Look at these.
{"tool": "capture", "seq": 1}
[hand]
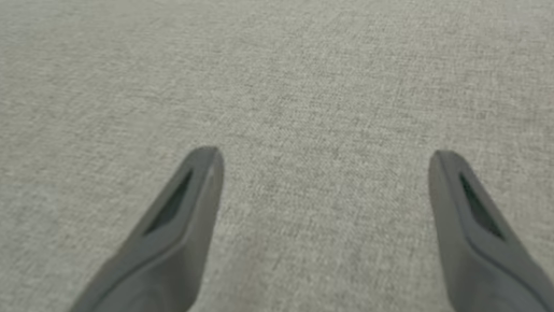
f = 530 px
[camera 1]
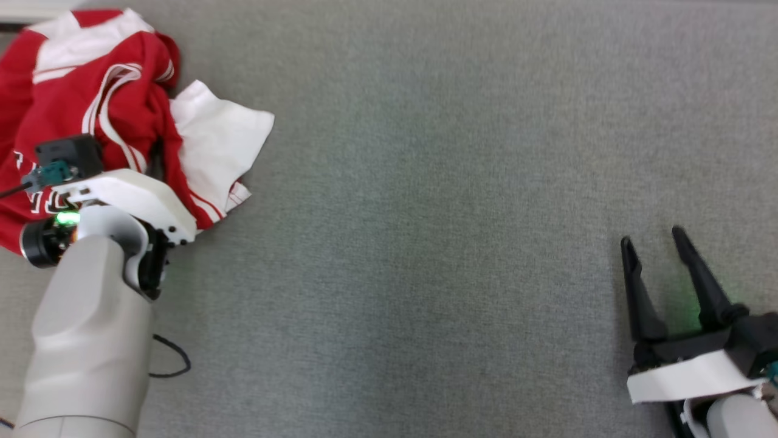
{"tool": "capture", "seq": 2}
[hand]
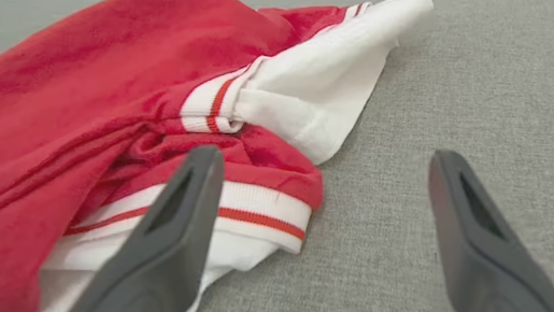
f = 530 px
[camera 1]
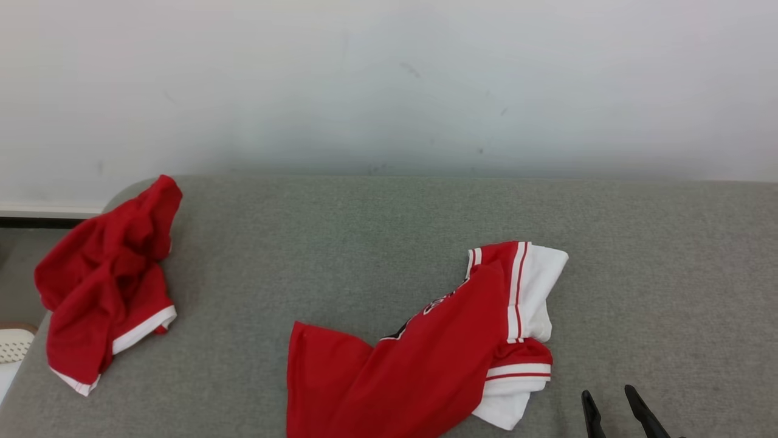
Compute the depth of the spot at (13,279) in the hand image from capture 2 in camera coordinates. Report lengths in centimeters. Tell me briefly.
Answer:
Looks like 18.6 cm.
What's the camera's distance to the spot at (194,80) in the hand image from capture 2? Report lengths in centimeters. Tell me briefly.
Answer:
Around 22.4 cm.
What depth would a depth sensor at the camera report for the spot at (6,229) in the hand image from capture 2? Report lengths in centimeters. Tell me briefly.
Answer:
The spot at (6,229) in the hand image from capture 2 sits about 18.6 cm away.
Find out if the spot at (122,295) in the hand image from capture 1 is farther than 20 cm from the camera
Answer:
No
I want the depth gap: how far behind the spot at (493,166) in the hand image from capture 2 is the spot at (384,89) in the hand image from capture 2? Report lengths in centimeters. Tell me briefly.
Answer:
5.1 cm farther.
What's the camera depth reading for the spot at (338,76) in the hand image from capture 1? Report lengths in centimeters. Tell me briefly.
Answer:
It's roughly 17.7 cm from the lens.
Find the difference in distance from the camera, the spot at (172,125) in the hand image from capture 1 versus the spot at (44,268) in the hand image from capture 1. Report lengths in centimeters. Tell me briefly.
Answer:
The gap is 3.5 cm.
